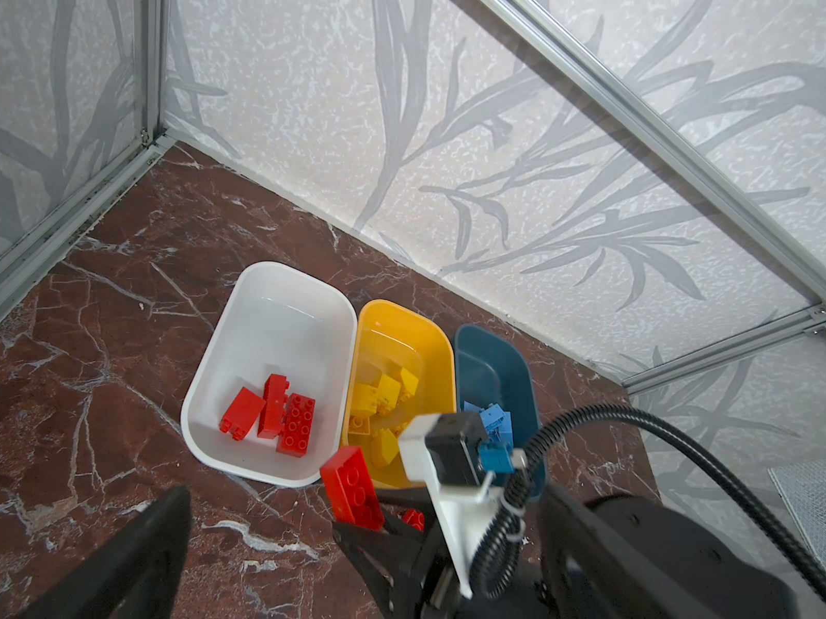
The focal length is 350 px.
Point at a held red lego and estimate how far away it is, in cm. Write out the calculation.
Position in the image: (352, 490)
Edge pixels: (329, 499), (373, 485)
Span in pixels = sqrt((373 - 329)^2 + (499 - 485)^2) = 46 px
Physical span: about 3.6 cm
Distance = focal length * physical span / span in pixels = 350 * 3.6 / 46 = 27.4 cm
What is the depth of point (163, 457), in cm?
35.8
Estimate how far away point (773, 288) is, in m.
0.660
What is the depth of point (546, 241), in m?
0.662
